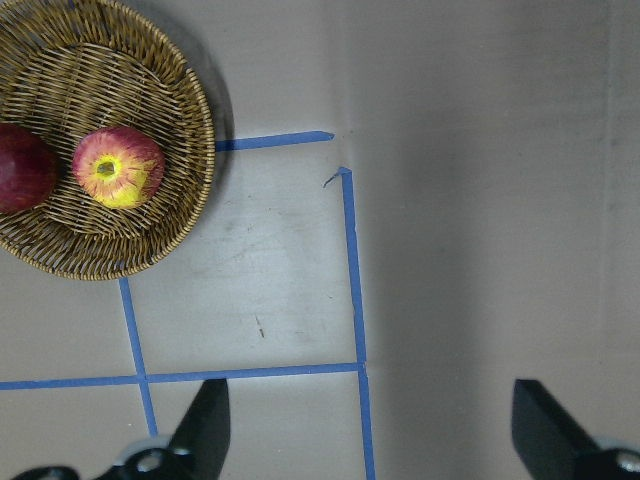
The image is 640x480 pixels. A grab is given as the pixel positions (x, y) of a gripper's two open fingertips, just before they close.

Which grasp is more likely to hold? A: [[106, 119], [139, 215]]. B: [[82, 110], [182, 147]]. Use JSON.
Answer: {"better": "A", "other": "slips"}

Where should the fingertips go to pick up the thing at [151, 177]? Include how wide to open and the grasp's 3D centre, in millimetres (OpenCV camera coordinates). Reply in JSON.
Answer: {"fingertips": [[113, 114], [141, 217]], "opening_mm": 90, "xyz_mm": [-173, -62, 402]}

